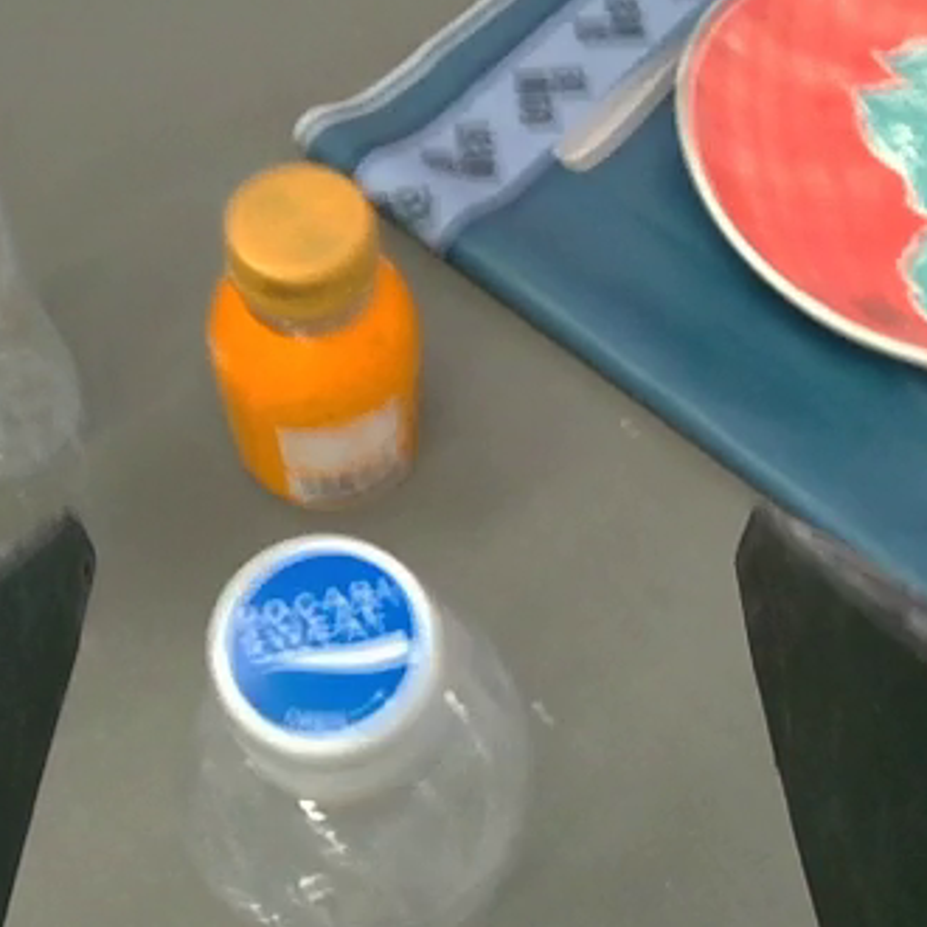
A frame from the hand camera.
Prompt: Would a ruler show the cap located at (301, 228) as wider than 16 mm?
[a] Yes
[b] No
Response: a

